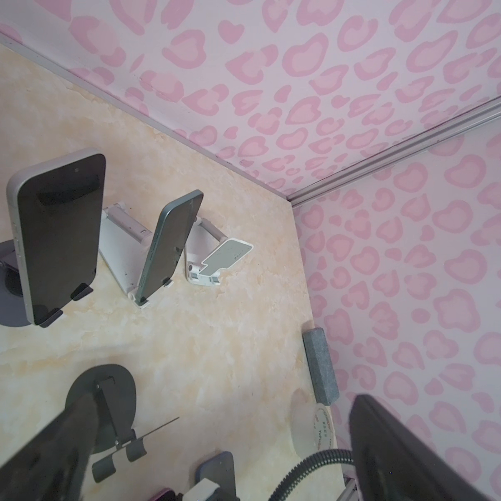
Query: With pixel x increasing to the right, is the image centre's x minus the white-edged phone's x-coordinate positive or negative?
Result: Positive
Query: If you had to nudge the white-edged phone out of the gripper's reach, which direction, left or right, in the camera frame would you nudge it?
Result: Left
